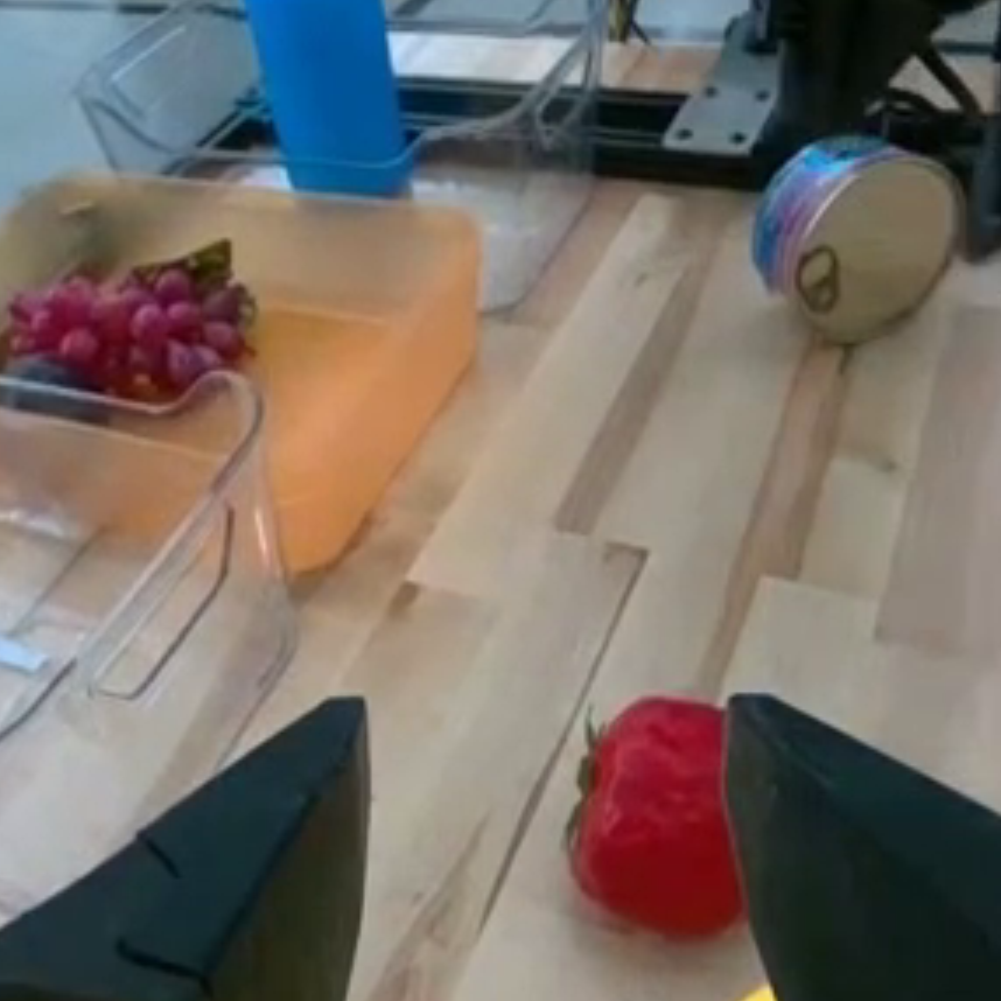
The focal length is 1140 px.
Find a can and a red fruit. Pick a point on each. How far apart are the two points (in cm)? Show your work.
Can: pixel (855, 225), depth ≈ 48.5 cm
Red fruit: pixel (645, 831), depth ≈ 30.6 cm
Gap across the image ≈ 24.5 cm
Depth gap = 48.5 - 30.6 = 17.9 cm
Total distance = sqrt(gap across the image^2 + depth gap^2) = sqrt(24.5^2 + 17.9^2) = 30.3 cm
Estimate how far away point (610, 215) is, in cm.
63.4
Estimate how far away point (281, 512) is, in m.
0.429
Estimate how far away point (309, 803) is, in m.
0.080
